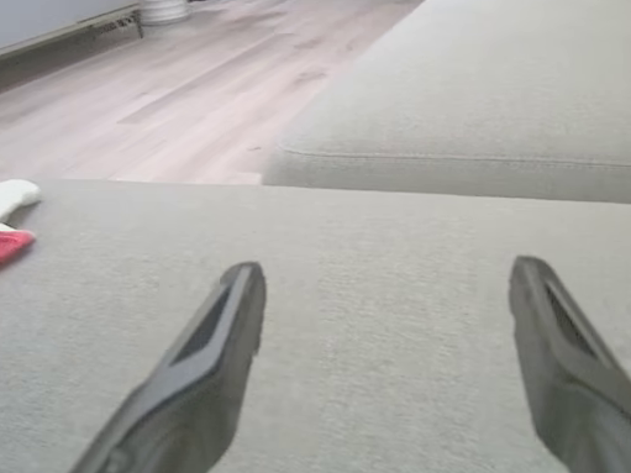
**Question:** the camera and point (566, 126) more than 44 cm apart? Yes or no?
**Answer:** Yes

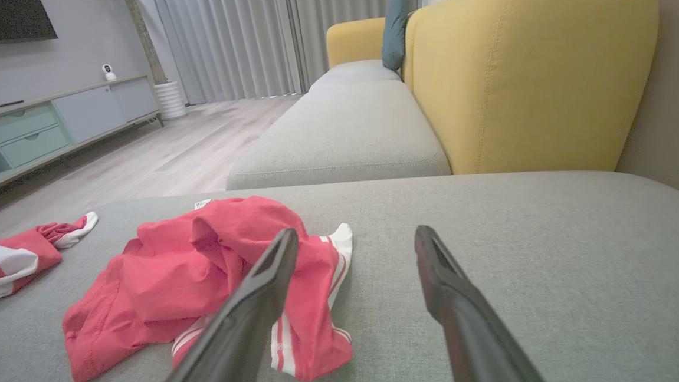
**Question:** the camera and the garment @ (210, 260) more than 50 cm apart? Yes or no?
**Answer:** No

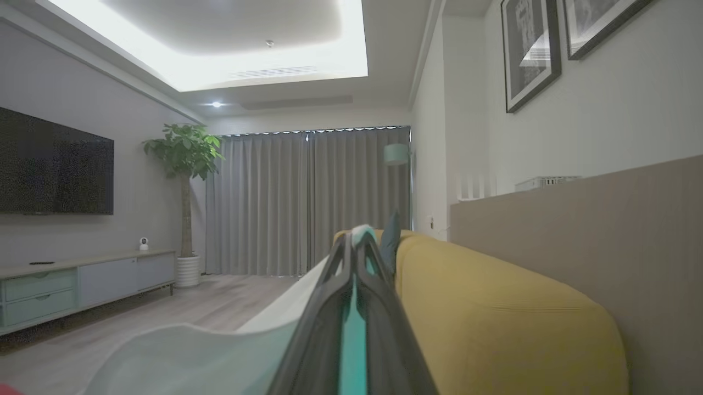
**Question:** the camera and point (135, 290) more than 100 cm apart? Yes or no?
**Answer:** Yes

